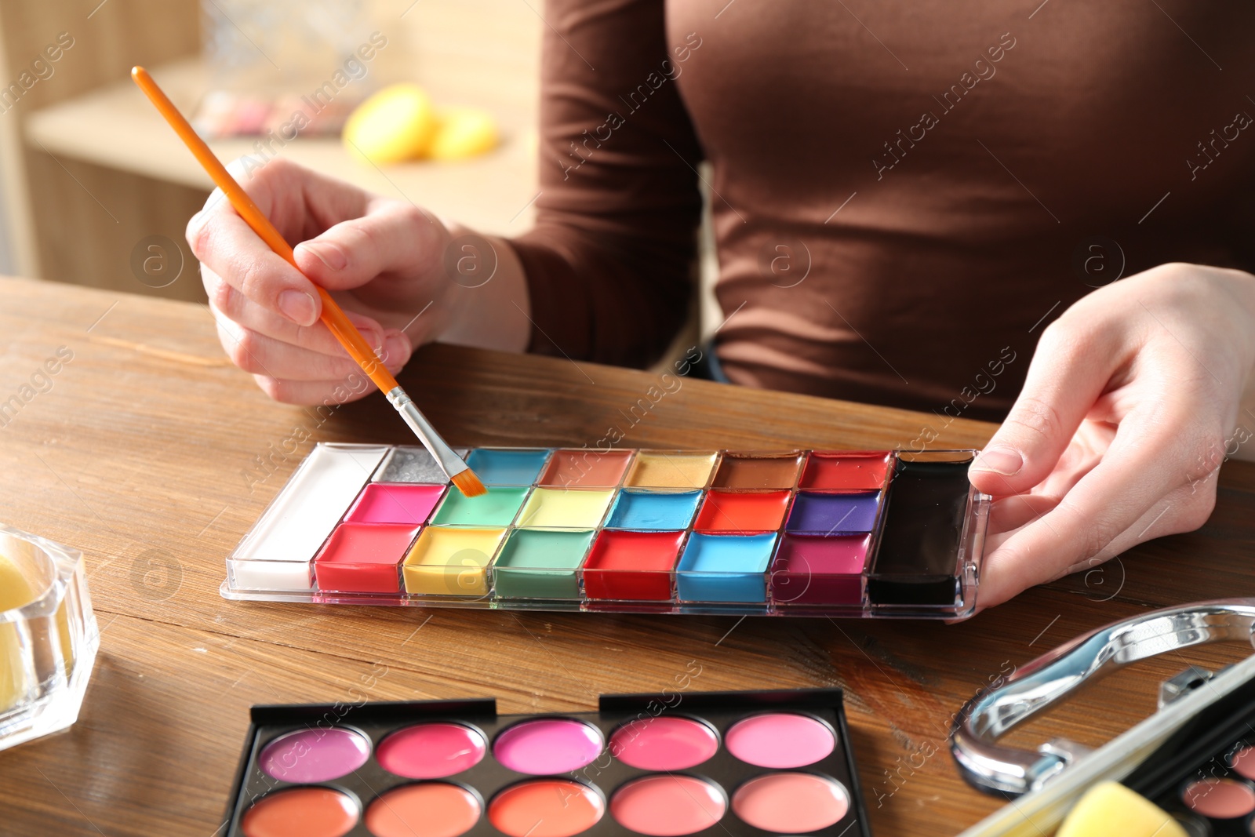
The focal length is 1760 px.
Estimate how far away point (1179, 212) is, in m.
0.643
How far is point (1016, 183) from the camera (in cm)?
65.6
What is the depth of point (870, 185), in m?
0.688
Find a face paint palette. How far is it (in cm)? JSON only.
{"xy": [624, 533], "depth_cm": 50.4}
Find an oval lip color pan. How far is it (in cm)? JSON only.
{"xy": [547, 746], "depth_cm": 44.3}
